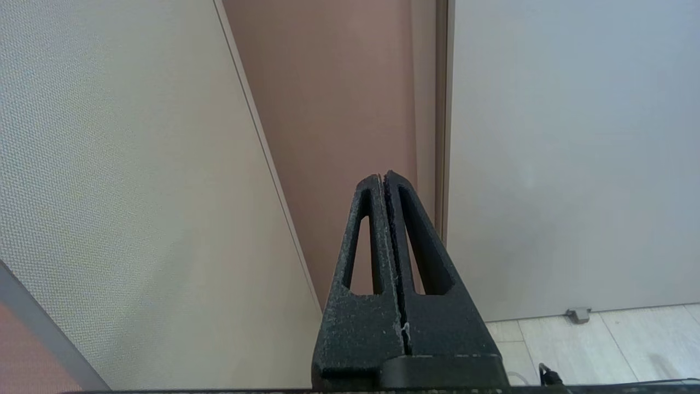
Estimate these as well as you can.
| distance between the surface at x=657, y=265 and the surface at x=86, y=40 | 96.0 centimeters |
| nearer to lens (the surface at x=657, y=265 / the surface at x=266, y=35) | the surface at x=266, y=35 |
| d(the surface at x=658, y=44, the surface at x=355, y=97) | 42.9 centimeters |
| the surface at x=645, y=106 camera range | 52.8 centimeters |
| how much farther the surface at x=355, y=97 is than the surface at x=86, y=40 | 35.9 centimeters |
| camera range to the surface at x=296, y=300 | 66.8 centimeters |
